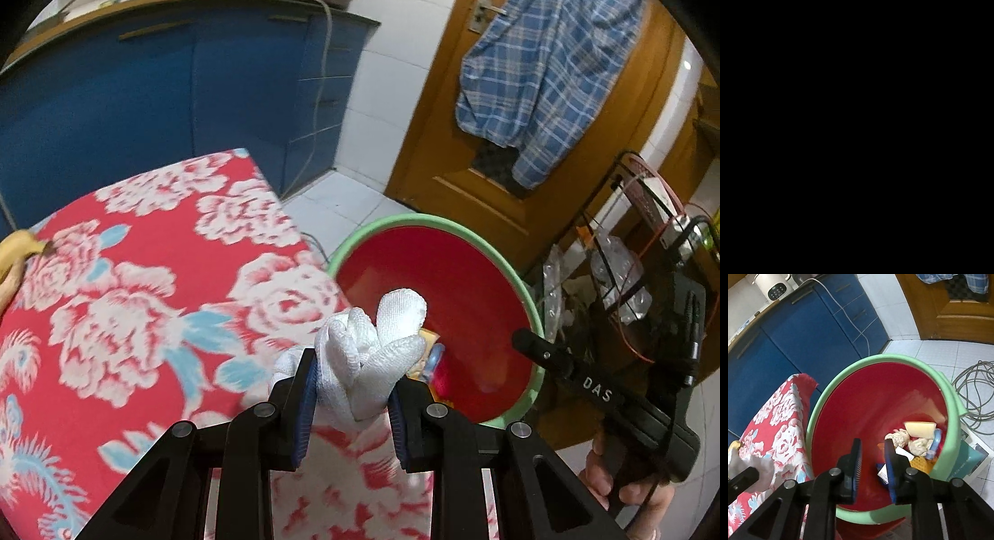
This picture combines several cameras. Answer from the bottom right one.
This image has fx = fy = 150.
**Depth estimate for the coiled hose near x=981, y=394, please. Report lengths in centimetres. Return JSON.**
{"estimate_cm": 58.9}

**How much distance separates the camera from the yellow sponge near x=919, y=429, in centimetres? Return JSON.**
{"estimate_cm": 35.4}

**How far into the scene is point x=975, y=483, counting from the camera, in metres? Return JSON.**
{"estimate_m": 0.410}

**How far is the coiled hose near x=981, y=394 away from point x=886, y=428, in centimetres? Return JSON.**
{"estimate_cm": 60.0}

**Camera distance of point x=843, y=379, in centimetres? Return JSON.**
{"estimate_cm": 27.8}

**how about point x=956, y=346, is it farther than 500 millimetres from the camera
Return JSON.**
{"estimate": true}

